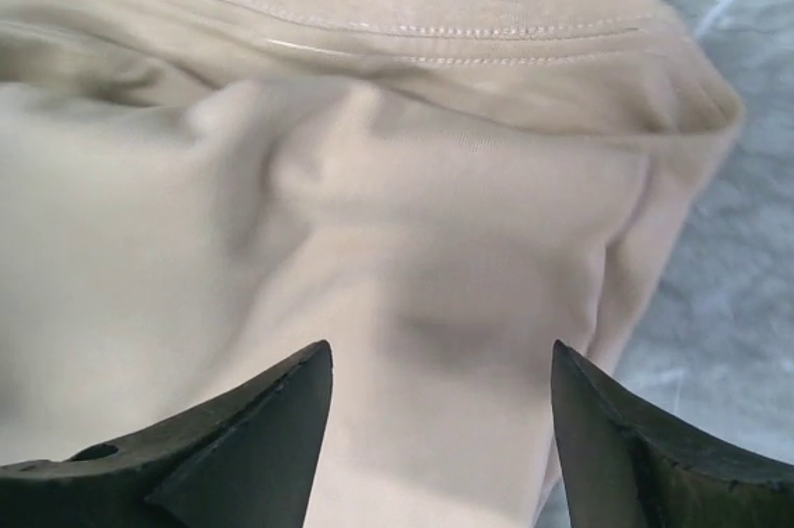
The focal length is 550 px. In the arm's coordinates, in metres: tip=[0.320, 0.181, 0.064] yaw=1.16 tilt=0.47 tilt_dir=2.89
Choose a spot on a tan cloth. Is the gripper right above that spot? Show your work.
Tan cloth: at (266, 155)
Going straight down, the gripper lands at: (452, 303)
Offset right in the image ≈ -0.057 m
Offset up in the image ≈ 0.047 m
Image right, in the arm's axes = (cos(yaw), sin(yaw)) = (cos(1.16), sin(1.16)) = (0.399, 0.917)
Image up, in the arm's axes = (-sin(yaw), cos(yaw)) = (-0.917, 0.399)
Move = offset right · image right + offset up · image up = -0.057 · (0.399, 0.917) + 0.047 · (-0.917, 0.399) = (-0.066, -0.034) m
Goal = tip + move = (0.320, 0.181) + (-0.066, -0.034) = (0.254, 0.147) m
Distance to move = √((-0.066)² + (-0.034)²) = 0.074 m
Lined up (within 0.02 m)? 0.074 ≥ 0.02, so no
